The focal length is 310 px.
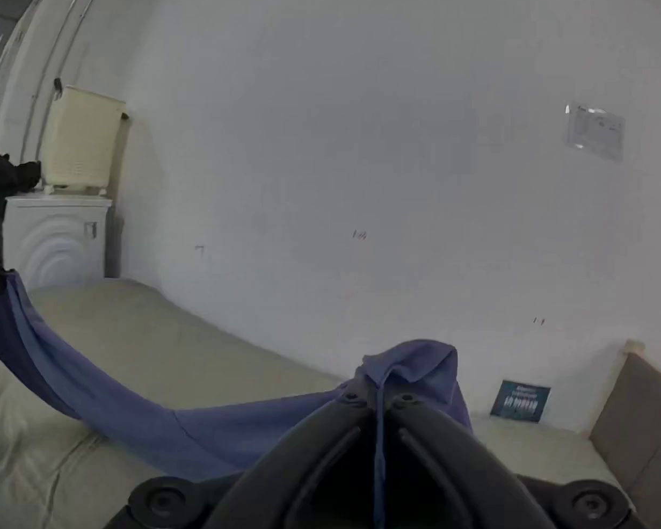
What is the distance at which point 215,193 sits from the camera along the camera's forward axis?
3.725ft

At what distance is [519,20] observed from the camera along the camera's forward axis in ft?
2.179

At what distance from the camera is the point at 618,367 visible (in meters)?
0.628

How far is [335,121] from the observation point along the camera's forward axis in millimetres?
934

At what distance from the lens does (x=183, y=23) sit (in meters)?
1.163

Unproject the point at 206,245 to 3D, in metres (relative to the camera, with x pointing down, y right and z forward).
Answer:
(-0.069, -0.497, 1.171)

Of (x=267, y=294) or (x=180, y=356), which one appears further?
(x=267, y=294)

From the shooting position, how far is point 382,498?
3.31 inches

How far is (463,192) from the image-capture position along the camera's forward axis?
0.817 m

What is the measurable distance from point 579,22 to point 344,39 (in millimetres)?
867

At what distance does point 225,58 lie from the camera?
107.6 centimetres

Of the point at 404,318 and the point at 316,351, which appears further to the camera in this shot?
the point at 316,351

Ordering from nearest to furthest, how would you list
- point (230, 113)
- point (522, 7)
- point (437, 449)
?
point (437, 449), point (522, 7), point (230, 113)

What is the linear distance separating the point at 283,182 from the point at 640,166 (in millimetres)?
1218

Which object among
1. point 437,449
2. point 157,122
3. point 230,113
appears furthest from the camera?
point 157,122

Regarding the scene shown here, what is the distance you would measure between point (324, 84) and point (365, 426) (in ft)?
3.548

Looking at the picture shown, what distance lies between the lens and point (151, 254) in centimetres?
131.5

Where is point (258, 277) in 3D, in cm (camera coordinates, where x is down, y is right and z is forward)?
(4.8, -26.3, 109.2)

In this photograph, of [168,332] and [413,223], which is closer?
[413,223]

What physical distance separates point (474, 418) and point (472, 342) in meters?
0.246

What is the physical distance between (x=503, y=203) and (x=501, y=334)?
401mm

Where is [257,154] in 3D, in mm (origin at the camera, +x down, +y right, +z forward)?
(-392, -275, 1051)

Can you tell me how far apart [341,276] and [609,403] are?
967mm
